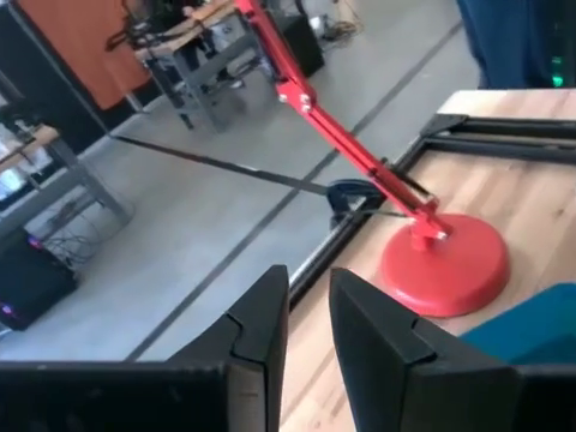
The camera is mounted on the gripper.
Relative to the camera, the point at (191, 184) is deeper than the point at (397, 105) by 0.45 m.
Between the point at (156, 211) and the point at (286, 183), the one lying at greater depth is the point at (156, 211).
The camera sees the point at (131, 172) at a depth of 3.77 m.
